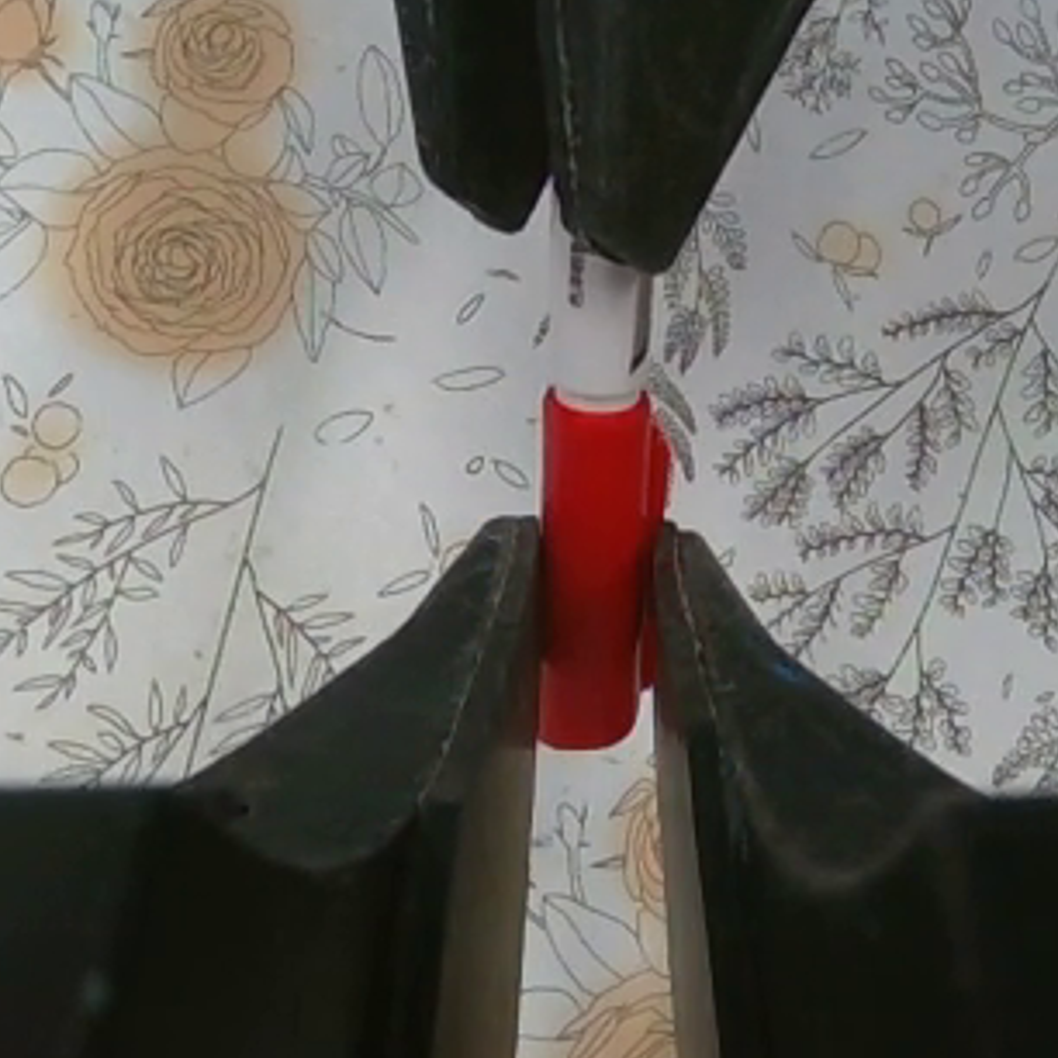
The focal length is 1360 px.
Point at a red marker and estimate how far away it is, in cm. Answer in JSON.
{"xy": [603, 437], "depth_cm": 13.3}
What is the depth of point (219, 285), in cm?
24.8
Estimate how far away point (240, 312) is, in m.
0.248
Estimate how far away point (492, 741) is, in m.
0.089
